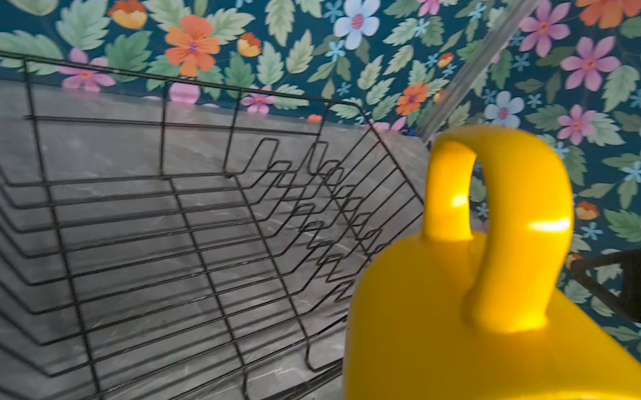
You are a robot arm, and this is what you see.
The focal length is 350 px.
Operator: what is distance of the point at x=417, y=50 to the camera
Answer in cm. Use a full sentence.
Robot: The point at x=417, y=50 appears at a camera distance of 72.0 centimetres.
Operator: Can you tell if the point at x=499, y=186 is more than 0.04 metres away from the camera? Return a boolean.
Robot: True
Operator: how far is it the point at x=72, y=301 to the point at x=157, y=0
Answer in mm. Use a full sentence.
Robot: The distance from the point at x=72, y=301 to the point at x=157, y=0 is 352 millimetres.
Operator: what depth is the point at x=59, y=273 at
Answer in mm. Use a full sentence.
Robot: The estimated depth of the point at x=59, y=273 from the camera is 339 millimetres.
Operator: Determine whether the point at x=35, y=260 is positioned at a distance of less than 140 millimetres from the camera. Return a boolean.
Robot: False
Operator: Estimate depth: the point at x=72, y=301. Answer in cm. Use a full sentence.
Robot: In this image, the depth of the point at x=72, y=301 is roughly 32.8 centimetres.
